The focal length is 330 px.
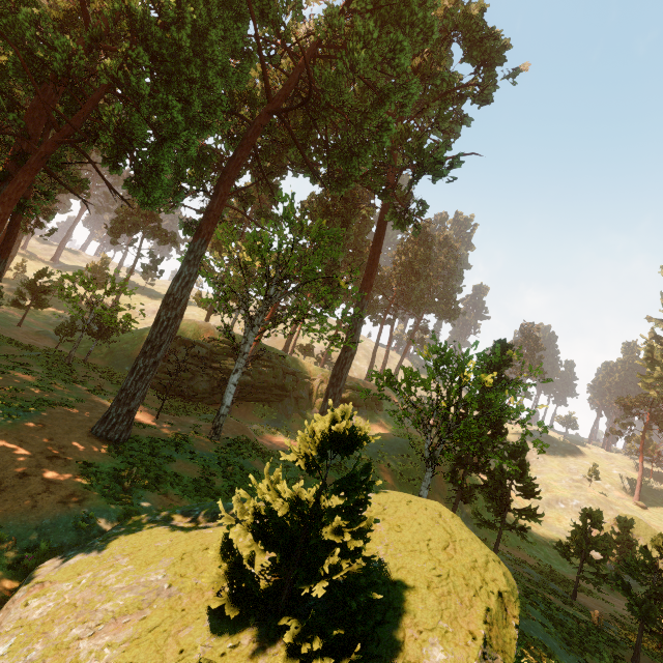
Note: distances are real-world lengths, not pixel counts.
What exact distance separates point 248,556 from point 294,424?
3167cm

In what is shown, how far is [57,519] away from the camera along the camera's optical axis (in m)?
9.45

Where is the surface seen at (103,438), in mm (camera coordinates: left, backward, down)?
(10438, -15148, 4900)

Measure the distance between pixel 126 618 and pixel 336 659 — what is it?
360 centimetres

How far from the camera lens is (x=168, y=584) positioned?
6.22 metres

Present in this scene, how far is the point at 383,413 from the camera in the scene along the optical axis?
4406 centimetres

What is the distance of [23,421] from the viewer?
1374cm

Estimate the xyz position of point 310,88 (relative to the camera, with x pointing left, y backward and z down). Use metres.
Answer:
(1.10, -17.09, -12.53)

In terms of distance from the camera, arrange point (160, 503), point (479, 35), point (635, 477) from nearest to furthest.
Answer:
point (160, 503), point (479, 35), point (635, 477)

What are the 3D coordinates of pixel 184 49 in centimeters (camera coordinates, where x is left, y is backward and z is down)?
(614, -1389, -1183)

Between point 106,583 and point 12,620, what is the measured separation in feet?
4.86

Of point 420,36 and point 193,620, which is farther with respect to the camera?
point 420,36

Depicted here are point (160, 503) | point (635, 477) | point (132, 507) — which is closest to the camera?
point (132, 507)

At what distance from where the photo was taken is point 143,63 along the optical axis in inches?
519

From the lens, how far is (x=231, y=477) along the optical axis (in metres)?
16.8

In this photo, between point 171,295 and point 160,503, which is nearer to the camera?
point 160,503

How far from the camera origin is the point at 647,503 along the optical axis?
5050cm

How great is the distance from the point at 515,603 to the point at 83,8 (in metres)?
26.1

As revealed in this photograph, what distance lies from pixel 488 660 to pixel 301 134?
1139 inches

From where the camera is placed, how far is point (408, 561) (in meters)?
6.69

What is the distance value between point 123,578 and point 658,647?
2976cm

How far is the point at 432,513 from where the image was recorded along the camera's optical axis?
8664 mm

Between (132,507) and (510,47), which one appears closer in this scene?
(132,507)
